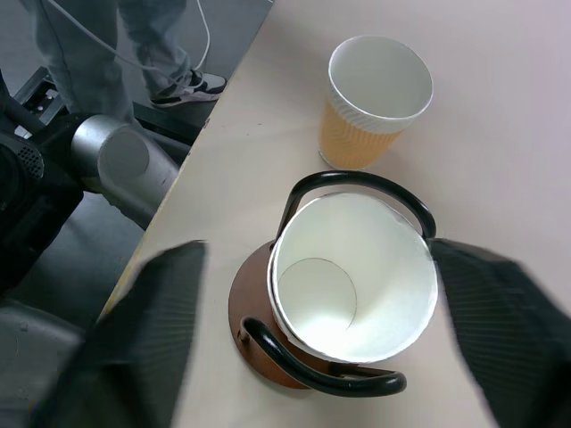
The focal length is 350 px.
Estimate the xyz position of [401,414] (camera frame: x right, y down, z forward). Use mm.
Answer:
(77, 129, 229)

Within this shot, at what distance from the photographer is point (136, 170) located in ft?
1.347

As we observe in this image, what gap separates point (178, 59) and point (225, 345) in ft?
3.708

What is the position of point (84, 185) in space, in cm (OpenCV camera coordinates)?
(-21.8, -3.3, 38.6)

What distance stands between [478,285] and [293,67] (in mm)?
305

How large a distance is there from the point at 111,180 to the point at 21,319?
0.165 meters

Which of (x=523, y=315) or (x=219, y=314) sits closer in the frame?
(x=523, y=315)

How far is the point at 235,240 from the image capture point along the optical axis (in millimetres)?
267

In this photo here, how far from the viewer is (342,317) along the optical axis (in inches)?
9.54

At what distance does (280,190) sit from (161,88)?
1.106 meters

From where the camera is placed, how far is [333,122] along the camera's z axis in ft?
0.815

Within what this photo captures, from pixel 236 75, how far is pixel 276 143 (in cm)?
8.0

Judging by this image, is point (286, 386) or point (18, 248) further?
point (18, 248)

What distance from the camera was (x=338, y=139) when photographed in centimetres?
25.6

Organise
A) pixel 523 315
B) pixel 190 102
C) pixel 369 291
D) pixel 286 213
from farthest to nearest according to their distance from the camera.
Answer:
pixel 190 102 → pixel 369 291 → pixel 286 213 → pixel 523 315

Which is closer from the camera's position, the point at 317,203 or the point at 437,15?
the point at 317,203

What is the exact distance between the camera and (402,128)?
0.236 m

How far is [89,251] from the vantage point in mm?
1133

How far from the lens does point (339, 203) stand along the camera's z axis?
178mm

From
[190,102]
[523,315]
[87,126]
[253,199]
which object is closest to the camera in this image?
[523,315]

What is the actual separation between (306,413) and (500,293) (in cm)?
19.6

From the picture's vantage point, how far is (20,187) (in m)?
0.302

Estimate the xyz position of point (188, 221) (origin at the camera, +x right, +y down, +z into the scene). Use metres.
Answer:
(-0.071, 0.005, 0.267)
